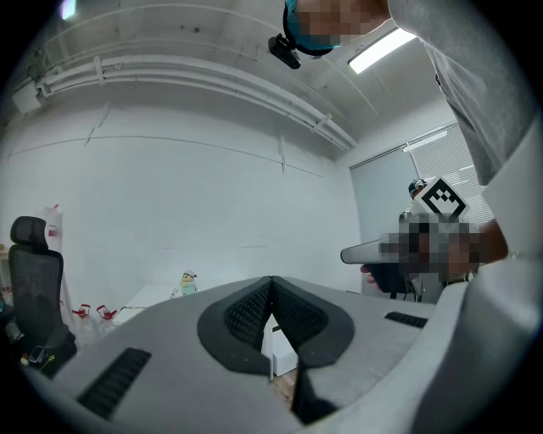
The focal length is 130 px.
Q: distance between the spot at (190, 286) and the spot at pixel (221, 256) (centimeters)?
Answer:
54.3 cm
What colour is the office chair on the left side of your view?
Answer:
The office chair is black.
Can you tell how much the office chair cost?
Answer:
No, I can't tell what the chair cost from this image.
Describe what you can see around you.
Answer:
I'm in a bright room with plain pale walls, pipes along the ceiling and long ceiling lights. A person is leaning in from the right near a black-and-white square marker, and there's an office chair on the left. The dark tips of my gripper are in front of me over a grey surface.
